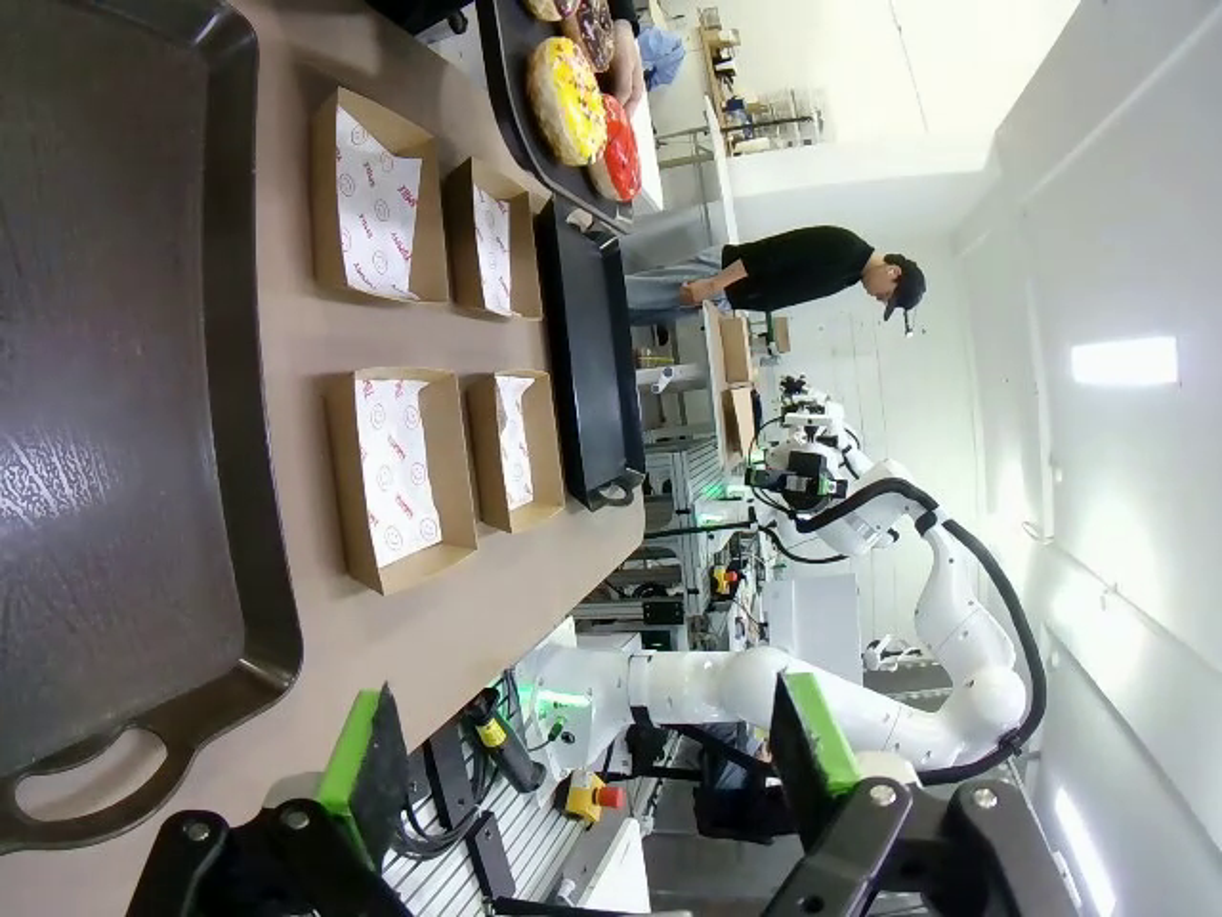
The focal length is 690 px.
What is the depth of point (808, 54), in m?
3.816
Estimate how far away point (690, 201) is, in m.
4.019
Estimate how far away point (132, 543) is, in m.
0.266
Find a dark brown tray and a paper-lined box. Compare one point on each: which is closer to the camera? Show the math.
Dark brown tray: at (149, 612), depth: about 27.1 cm
Paper-lined box: at (392, 415), depth: about 48.9 cm
Compare the depths: 27.1 < 48.9
Closer to the camera: dark brown tray
